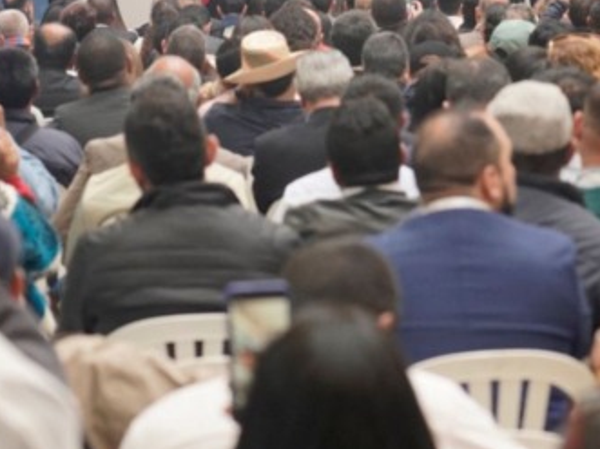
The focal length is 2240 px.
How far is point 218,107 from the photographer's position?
8.23 meters

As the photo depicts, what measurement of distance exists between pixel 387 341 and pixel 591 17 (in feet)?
27.0

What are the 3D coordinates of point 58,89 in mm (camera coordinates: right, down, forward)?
(-1055, -592, 9884)

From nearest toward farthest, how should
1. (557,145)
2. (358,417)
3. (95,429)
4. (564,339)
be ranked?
(358,417) < (95,429) < (564,339) < (557,145)

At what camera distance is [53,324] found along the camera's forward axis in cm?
574

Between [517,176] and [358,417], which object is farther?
[517,176]

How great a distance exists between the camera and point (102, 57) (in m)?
8.40

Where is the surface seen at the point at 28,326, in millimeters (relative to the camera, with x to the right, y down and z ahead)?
(-365, 137, 3036)

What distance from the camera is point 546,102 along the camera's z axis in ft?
18.7

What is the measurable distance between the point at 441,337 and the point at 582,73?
282 centimetres

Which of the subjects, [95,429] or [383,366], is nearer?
[383,366]

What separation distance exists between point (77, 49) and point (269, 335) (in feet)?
22.2

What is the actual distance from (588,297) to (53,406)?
2.96 m

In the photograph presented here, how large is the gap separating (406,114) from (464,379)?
3291 mm

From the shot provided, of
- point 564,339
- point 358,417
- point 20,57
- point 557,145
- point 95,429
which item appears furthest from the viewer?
point 20,57

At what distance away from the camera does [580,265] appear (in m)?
5.20

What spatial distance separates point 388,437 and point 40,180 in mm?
4644

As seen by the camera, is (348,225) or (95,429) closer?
(95,429)

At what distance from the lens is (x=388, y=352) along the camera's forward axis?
2.40m

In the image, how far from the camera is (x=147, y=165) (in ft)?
17.6

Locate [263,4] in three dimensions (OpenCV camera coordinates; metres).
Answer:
(-0.20, -1.25, 12.69)

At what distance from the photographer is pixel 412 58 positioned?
9357mm

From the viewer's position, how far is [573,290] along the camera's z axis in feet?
15.8
